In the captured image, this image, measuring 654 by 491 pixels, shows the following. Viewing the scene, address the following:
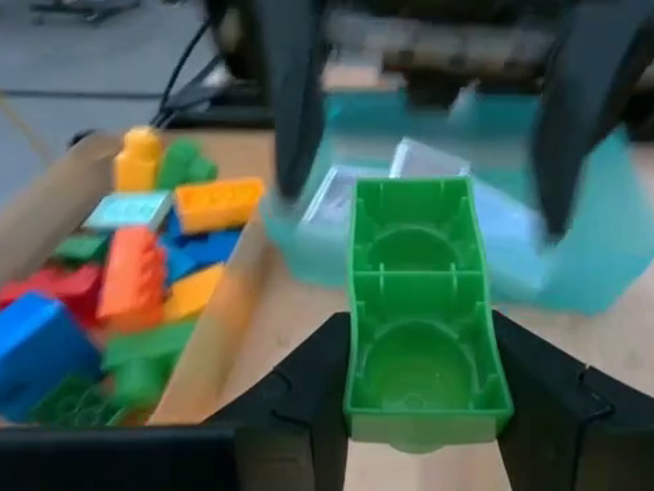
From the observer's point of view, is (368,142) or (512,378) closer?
(512,378)

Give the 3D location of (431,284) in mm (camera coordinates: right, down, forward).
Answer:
(23, 8, 93)

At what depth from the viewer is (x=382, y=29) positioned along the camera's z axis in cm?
16.0

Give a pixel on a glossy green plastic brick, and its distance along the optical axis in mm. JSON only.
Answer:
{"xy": [417, 307], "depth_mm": 97}

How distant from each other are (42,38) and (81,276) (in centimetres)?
402.1

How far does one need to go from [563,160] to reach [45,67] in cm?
370.2

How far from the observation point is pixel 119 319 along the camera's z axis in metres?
0.267

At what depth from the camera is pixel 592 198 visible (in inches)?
13.67

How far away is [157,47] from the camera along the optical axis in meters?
3.157

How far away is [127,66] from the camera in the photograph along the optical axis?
2.958m

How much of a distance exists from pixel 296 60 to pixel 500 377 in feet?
0.344

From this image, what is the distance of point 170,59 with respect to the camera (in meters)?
2.965

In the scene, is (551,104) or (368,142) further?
(368,142)

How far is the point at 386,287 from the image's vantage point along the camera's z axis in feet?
0.314

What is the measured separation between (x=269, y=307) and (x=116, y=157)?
0.611 feet

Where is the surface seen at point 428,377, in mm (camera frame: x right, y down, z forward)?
(22, 28, 93)

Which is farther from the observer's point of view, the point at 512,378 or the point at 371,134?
the point at 371,134

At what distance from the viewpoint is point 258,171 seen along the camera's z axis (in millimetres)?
384
